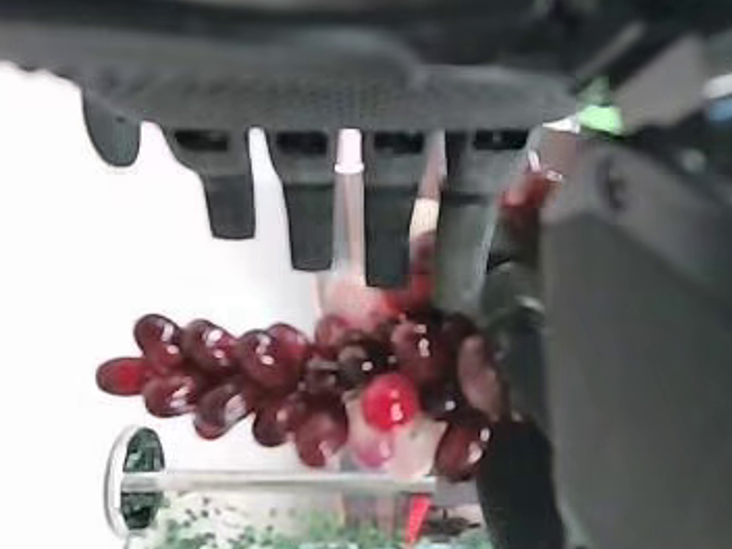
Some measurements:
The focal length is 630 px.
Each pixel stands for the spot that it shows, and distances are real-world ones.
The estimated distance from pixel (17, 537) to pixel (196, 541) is 69.4 cm.
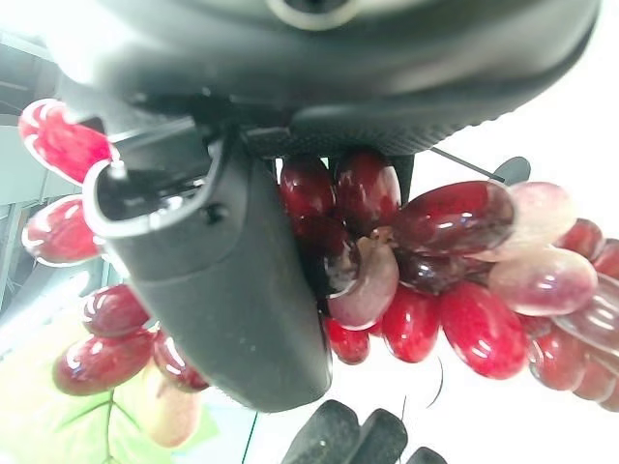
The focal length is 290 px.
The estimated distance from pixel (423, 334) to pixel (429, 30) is 8.1 cm.
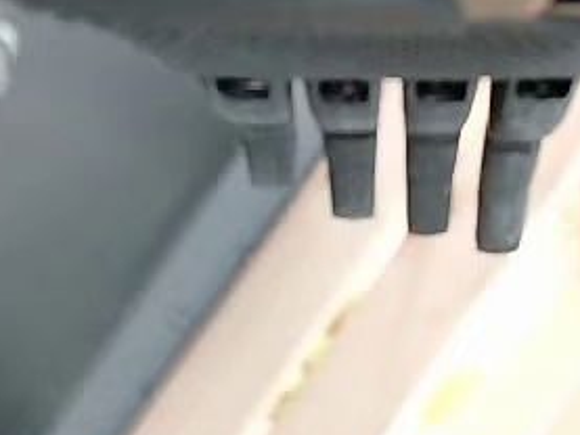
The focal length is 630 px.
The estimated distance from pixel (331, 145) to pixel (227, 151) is 20.9 cm.
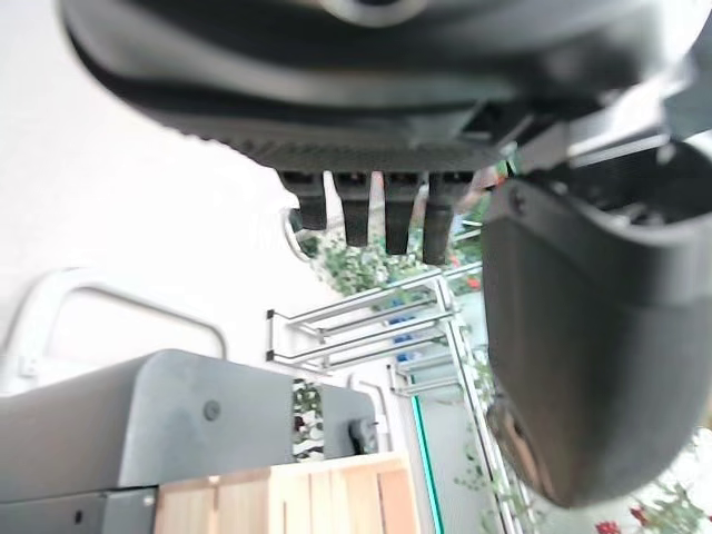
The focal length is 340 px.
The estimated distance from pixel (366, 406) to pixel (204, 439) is 49.0 cm.
